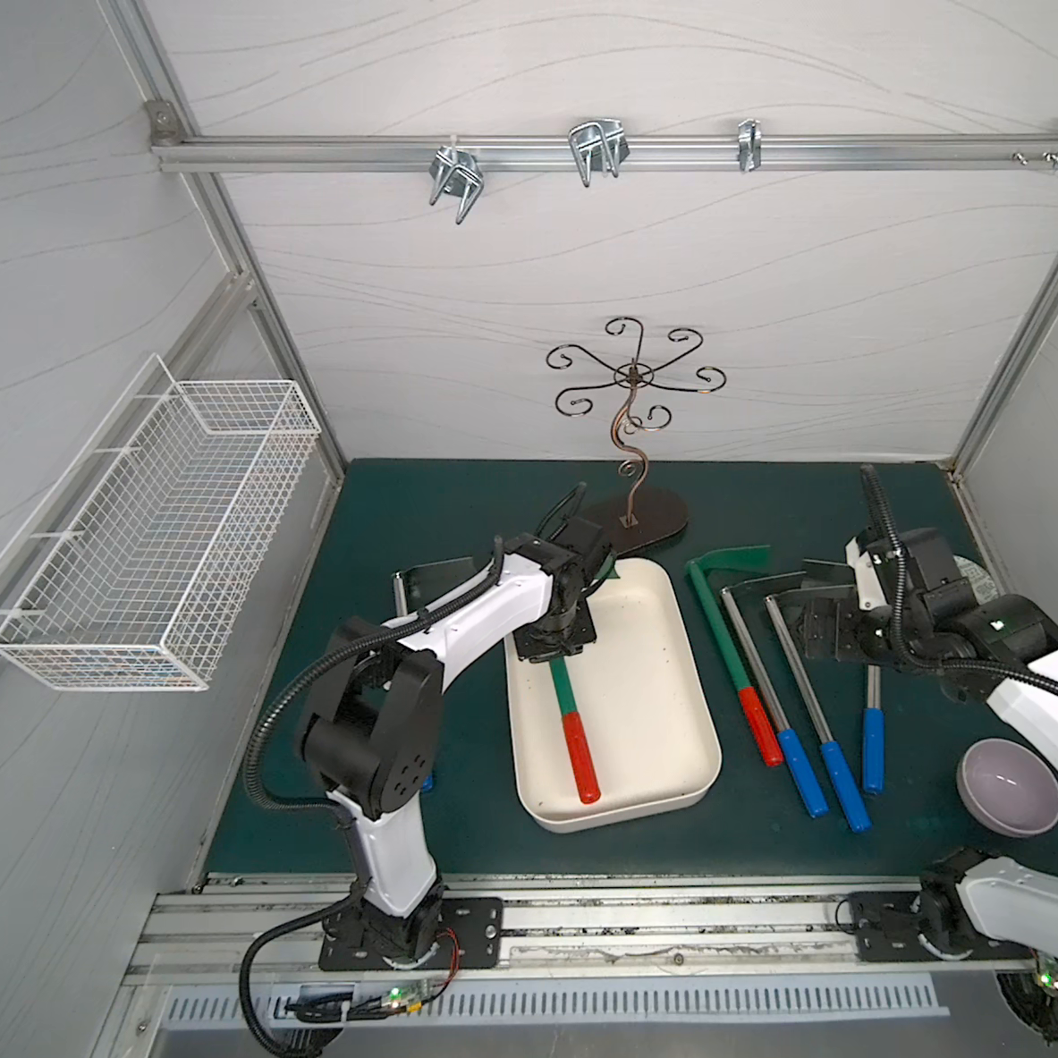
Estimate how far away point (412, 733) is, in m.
0.48
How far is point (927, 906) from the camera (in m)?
0.68
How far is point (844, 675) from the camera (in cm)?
96.3
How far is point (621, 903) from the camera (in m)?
0.79
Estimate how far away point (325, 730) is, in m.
0.50
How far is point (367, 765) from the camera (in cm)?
48.5
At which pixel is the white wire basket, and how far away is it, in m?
(197, 480), 0.777 m
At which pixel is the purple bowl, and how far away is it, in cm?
(1018, 791), 83.6 cm
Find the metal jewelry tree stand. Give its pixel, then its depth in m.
(631, 373), 0.909 m
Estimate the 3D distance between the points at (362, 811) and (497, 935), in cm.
34.2
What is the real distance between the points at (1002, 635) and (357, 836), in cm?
55.5
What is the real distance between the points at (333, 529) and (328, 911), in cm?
68.9
